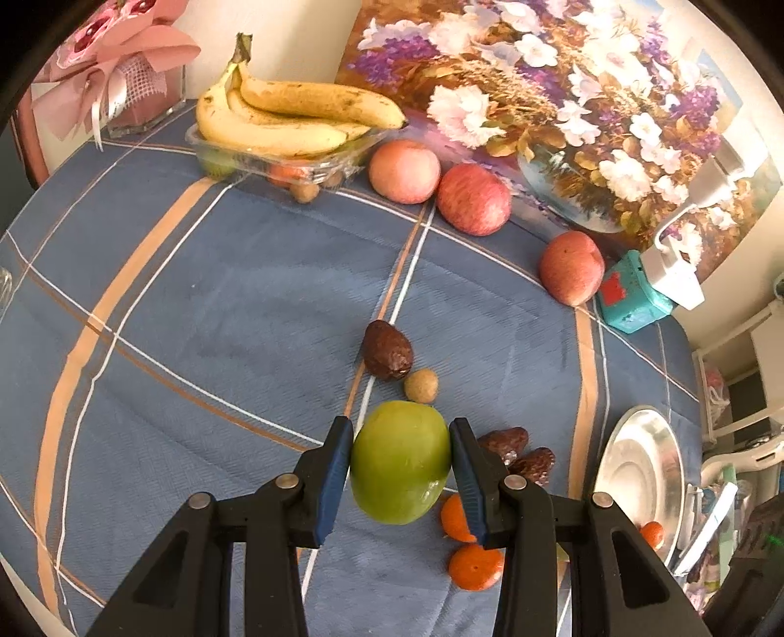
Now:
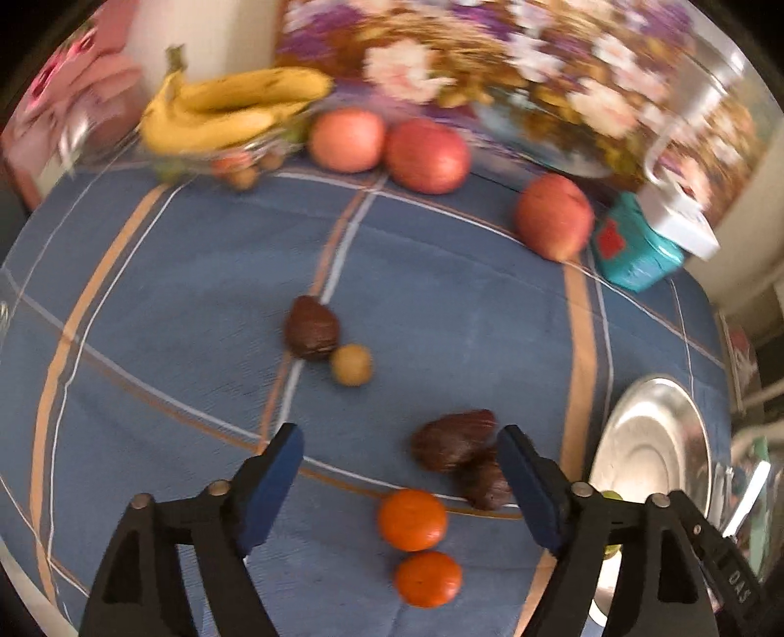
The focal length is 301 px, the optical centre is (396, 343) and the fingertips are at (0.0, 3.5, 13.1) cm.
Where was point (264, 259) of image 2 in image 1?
[333, 278]
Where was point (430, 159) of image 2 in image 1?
[481, 206]
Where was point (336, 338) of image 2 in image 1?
[411, 362]
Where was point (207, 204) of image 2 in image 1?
[264, 208]
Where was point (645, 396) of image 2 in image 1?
[632, 423]
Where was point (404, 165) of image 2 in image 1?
[455, 206]
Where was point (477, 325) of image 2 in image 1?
[513, 357]
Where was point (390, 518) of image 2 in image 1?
[450, 516]
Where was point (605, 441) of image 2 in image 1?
[603, 459]
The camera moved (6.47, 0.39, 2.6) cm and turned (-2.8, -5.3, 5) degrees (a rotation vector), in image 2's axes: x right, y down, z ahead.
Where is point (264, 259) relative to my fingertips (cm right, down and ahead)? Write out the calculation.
Match in image 1: (333, 278)
Lens distortion: too large to triangulate
Depth ≈ 20.2 cm
Right of the camera ≈ -9.8 cm
Down from the camera ≈ -6.2 cm
Offset = (right, down, depth) - fingertips = (-9.8, -6.2, 20.2) - (0.0, 3.5, 13.1) = (-9.8, -9.7, 7.1) cm
Between the fingers? no
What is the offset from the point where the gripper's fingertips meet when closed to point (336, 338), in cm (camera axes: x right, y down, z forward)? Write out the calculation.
Match in image 1: (411, 362)
Lens distortion: small
Without the rotation = (411, 362) rotated by (2.8, 5.3, -5) degrees = (440, 345)
Parallax in x = 440 - 336 = 104 px
Pixels from centre = 440 - 396 = 44 px
Depth = (focal length * move right - pixels from centre * move ahead) / parallax = (301 * 6.47 - 44 * 2.6) / 104 = (1947.47 - 114.4) / 104 = 1833.07 / 104 = 17.6 cm
Right of the camera = (x - centre x) * depth / focal length = (336 - 396) * 17.6 / 301 = -3.5 cm
Down from the camera = (y - centre y) * depth / focal length = (338 - 343) * 17.6 / 301 = -0.3 cm
Offset = (right, down, depth) - fingertips = (-3.5, -0.3, 17.6) - (0.0, 3.5, 13.1) = (-3.5, -3.8, 4.5) cm
Between the fingers? no
